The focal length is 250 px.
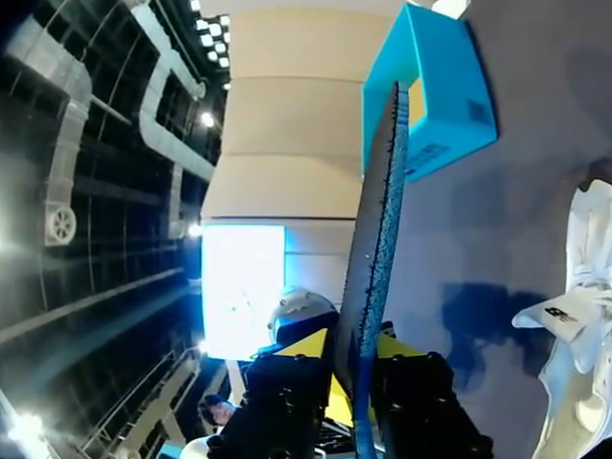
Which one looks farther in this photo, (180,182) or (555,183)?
(180,182)

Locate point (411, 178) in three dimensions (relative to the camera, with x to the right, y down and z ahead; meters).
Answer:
(0.274, -0.137, 0.610)

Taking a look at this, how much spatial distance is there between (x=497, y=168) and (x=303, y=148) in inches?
81.25

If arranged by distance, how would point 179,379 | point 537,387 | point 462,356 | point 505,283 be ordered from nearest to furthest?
point 537,387 < point 505,283 < point 462,356 < point 179,379

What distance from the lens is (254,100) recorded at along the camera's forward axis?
217.6 centimetres

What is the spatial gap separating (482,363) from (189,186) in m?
6.57

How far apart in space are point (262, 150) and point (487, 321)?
2233mm

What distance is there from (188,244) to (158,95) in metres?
3.59

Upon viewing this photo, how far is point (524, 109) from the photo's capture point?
0.745 feet

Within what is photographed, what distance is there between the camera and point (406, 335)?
0.65 meters

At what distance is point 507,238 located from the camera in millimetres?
286

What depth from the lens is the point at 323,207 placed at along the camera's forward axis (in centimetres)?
197.6

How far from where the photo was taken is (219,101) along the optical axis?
5.54 metres

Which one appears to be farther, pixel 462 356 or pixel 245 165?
pixel 245 165

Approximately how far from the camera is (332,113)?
2.21m

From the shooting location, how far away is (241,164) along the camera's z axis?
220.3 cm

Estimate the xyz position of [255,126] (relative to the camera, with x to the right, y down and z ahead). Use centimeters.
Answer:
(-50.6, -96.5, 220.8)

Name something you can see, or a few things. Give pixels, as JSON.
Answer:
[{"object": "insole", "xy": [381, 220]}]
